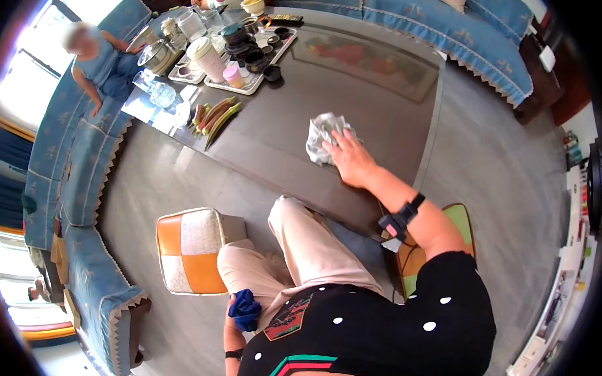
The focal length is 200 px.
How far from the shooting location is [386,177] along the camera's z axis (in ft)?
1.34

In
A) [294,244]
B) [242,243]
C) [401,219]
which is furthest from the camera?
[242,243]

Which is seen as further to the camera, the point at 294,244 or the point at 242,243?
the point at 242,243

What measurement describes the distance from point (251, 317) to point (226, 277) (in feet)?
0.54

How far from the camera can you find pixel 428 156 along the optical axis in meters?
0.50

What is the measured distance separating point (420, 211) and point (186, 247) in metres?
0.77

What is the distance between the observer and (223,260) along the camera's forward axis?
0.58 meters

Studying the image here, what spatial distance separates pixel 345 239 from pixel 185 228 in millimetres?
710

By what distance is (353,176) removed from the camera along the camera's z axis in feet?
1.47

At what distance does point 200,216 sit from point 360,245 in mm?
716

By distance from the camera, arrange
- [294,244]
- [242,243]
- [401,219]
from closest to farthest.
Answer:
[401,219]
[294,244]
[242,243]

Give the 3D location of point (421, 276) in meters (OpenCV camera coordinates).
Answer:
(0.375, 0.274, 0.505)

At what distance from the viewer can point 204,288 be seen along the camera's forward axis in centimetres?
65.9

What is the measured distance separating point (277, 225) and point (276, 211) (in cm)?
4.0

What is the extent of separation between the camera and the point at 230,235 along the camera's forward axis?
2.755 feet

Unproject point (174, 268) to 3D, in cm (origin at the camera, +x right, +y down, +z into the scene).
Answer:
(-51.7, 33.0, 66.3)

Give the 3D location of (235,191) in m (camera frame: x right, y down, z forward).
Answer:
(-0.359, 0.022, 1.074)

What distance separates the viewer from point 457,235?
305 mm

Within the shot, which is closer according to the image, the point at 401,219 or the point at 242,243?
the point at 401,219

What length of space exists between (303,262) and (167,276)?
0.63m

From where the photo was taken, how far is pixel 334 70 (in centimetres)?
167.1

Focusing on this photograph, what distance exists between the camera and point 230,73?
0.53 meters
